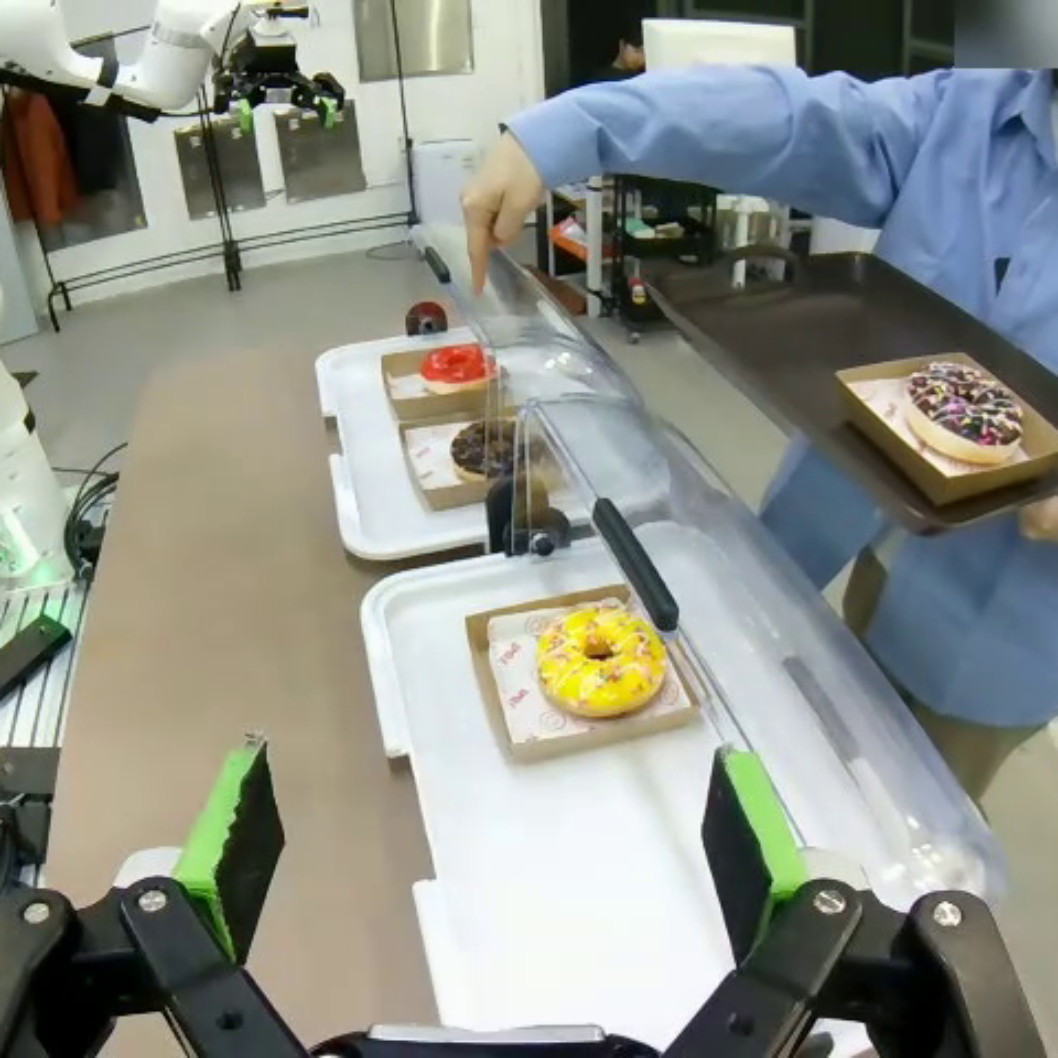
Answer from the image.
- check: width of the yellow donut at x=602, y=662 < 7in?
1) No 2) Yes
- 2
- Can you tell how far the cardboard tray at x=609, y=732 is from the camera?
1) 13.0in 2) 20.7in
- 2
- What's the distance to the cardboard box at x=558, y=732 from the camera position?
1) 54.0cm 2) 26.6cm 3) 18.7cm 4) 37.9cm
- 1
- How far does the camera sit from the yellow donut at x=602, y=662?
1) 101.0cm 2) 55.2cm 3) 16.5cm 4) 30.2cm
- 2
